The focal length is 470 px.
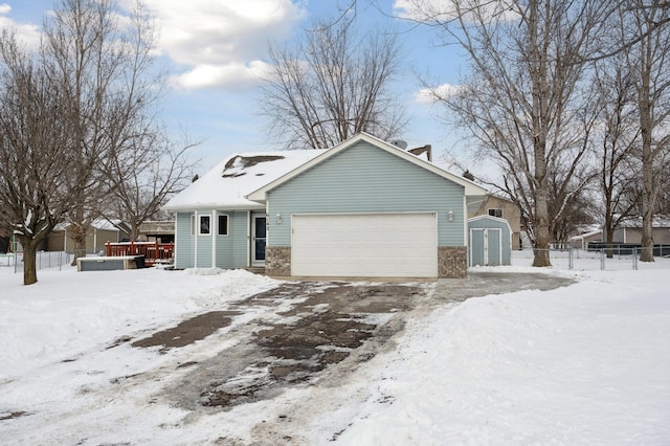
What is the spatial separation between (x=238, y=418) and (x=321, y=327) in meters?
3.94

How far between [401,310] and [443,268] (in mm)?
6315

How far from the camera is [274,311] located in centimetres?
952

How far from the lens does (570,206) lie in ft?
148

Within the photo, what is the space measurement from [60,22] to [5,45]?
10728 mm

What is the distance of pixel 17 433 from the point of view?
382 centimetres

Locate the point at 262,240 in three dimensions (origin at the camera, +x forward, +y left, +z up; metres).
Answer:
(19.11, 2.93, -0.70)

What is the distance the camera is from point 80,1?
77.6ft

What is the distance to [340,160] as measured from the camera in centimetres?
1634

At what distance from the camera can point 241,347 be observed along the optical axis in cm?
665

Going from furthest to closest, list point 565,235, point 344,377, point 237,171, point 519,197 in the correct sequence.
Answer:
point 565,235
point 519,197
point 237,171
point 344,377

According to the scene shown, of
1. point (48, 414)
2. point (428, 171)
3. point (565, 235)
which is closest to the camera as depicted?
point (48, 414)

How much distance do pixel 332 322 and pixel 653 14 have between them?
246 inches

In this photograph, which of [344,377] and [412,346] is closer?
[344,377]

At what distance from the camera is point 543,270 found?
59.1 feet

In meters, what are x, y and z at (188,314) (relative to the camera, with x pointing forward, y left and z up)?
(9.29, 2.86, -1.79)

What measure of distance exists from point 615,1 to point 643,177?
26.1 metres

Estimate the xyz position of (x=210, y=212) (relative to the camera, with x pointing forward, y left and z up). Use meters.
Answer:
(18.66, 4.88, 0.43)

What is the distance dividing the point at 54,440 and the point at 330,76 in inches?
1299

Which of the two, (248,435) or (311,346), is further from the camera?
(311,346)

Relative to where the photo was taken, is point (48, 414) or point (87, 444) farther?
point (48, 414)

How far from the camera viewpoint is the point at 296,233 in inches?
653

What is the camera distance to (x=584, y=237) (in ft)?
232
